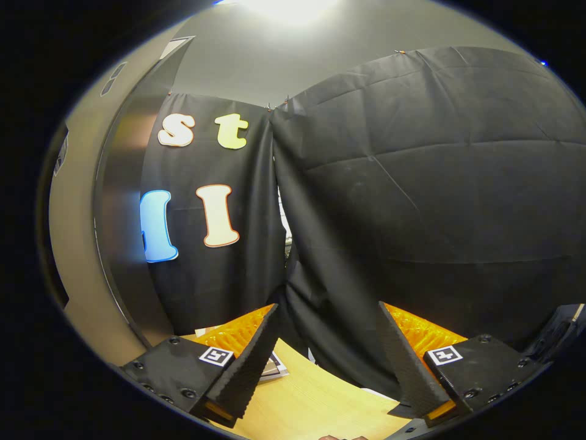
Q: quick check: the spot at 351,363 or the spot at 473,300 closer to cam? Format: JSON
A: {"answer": "spot at 473,300"}
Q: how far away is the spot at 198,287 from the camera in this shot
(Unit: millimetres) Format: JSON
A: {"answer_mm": 711}
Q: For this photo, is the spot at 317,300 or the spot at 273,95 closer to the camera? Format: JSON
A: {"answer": "spot at 317,300"}
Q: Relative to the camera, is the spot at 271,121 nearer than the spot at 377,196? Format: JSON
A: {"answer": false}
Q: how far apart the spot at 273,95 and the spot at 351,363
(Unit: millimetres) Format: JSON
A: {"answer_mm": 2171}
